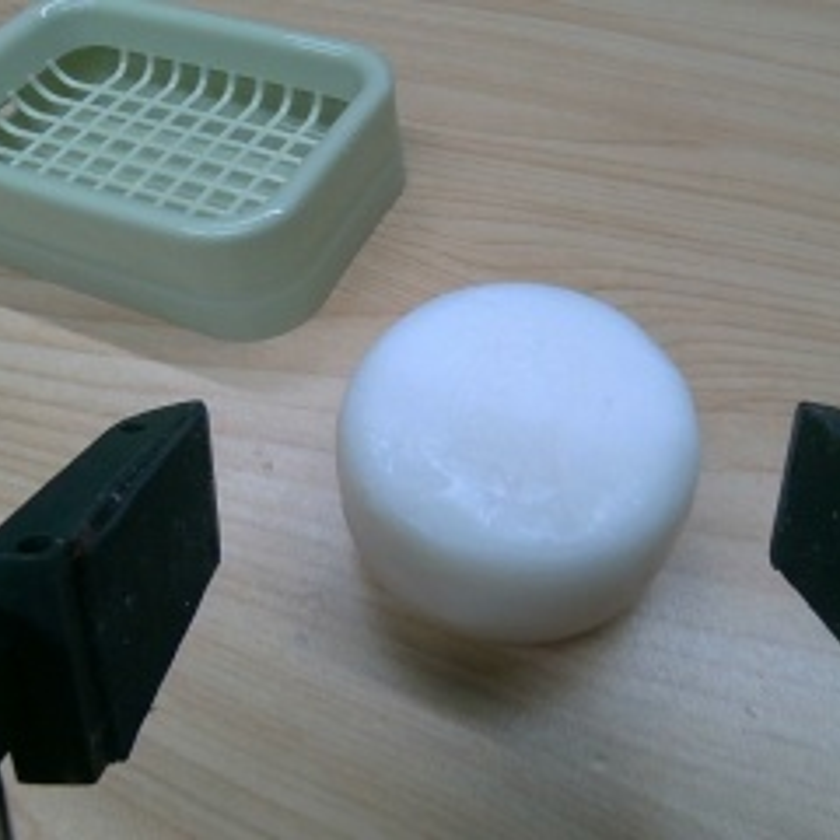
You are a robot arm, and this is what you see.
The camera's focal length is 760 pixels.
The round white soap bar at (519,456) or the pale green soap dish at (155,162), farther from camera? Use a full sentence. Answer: When the round white soap bar at (519,456) and the pale green soap dish at (155,162) are compared by camera distance, the farther is the pale green soap dish.
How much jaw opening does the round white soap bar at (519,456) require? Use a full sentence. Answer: Measured across, the round white soap bar at (519,456) comes to 6.2 cm.
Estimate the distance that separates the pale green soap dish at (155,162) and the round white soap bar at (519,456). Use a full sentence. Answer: A string stretched from the pale green soap dish at (155,162) to the round white soap bar at (519,456) would measure 14.4 cm.
